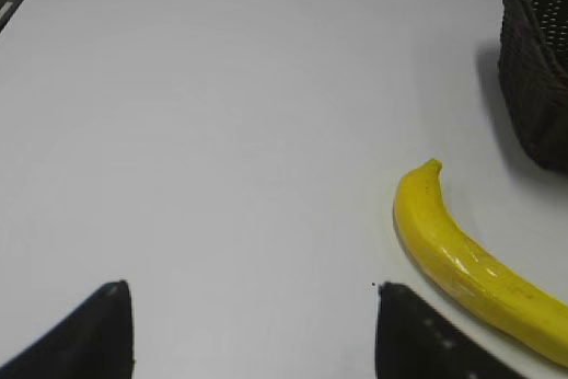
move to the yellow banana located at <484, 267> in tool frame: right 156 millimeters; down 109 millimeters; forward 217 millimeters
